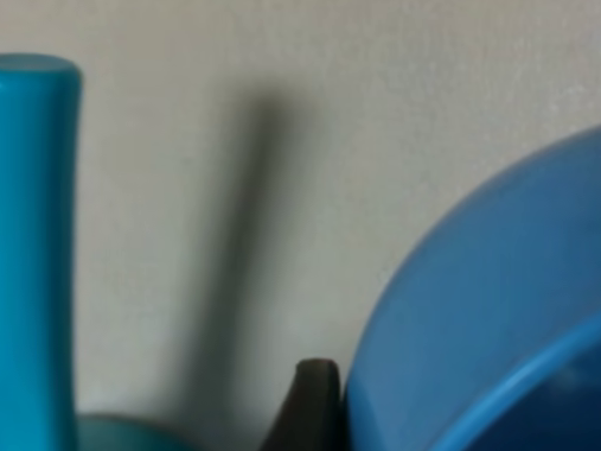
Between the spot at (153, 64) and the bowl near (554, 325), the one that lies farther from the camera is the spot at (153, 64).
A string stretched from the bowl near (554, 325) to the spot at (537, 258) would measure 11 mm.
Between the spot at (537, 258) and the spot at (229, 75), the more distant from the lens is the spot at (229, 75).
The z-distance from the camera to the spot at (200, 362) is 206 mm.
The spot at (511, 126) lies at roughly 189 mm from the camera.
Measured from the camera, the spot at (385, 373) is 88 mm away.
The spot at (167, 367) has a depth from the camera of 207 mm.
